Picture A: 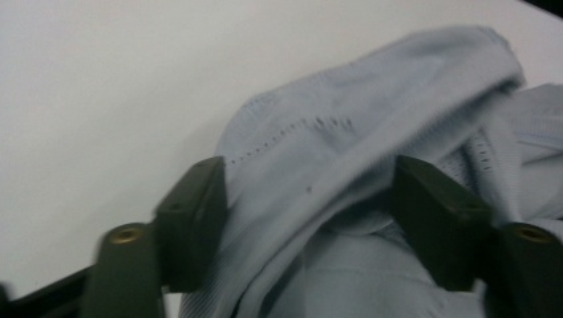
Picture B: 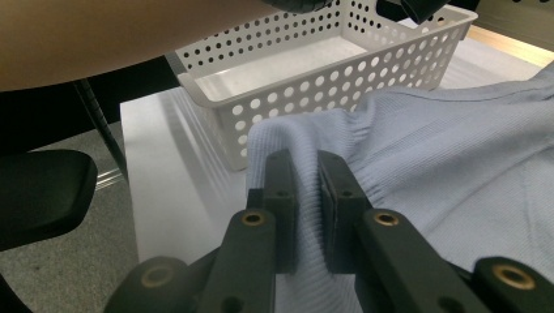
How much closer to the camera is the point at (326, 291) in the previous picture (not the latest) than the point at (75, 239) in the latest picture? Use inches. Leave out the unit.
36
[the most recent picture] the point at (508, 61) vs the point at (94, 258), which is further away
point at (94, 258)
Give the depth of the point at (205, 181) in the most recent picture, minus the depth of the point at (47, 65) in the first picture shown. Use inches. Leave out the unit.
3
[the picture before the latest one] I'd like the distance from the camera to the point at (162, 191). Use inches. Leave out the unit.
6
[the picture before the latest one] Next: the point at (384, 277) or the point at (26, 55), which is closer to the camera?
point at (384, 277)
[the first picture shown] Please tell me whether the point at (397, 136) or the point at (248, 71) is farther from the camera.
point at (248, 71)
